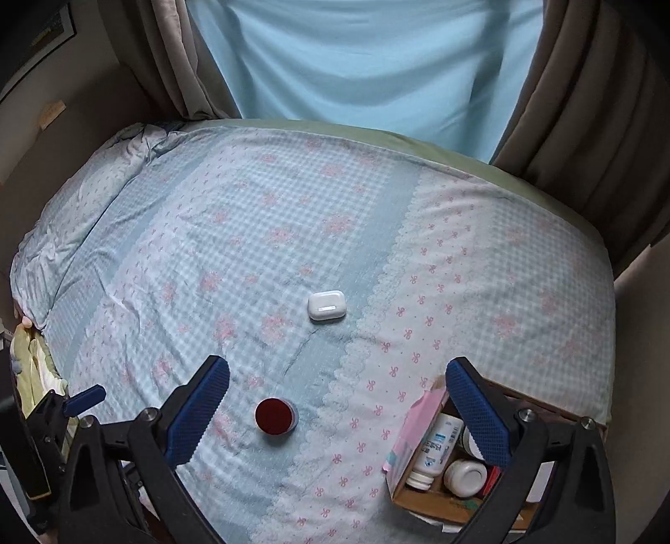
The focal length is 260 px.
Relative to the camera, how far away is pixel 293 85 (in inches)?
32.02

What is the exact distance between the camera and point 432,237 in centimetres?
45.3

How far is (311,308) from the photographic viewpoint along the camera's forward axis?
395 mm

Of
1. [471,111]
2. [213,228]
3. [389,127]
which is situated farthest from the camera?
[389,127]

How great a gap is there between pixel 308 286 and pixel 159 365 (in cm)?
32.0

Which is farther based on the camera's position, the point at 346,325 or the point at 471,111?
the point at 471,111

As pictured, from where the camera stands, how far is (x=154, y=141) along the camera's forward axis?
708 mm

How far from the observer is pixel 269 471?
285 millimetres

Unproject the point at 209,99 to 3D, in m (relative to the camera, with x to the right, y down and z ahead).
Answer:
(-0.509, -0.716, 0.789)

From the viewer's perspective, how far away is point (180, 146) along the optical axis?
0.733 m

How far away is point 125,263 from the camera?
49.9 centimetres

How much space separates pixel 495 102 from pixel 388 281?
0.688m

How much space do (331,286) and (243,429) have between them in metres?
0.271

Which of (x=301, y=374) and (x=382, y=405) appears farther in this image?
(x=301, y=374)

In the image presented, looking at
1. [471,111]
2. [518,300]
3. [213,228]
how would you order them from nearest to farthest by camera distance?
1. [518,300]
2. [213,228]
3. [471,111]

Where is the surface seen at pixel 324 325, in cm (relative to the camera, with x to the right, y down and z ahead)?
(-1.6, 8.3, 39.6)

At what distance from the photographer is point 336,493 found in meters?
0.265

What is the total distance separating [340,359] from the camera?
369mm

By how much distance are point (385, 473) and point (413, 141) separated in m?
0.727

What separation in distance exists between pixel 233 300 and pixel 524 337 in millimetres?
509

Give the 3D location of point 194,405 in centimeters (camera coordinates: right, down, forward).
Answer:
(-5.3, 4.9, 7.6)

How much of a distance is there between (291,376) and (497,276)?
39.1 cm

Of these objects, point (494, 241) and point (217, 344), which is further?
point (494, 241)
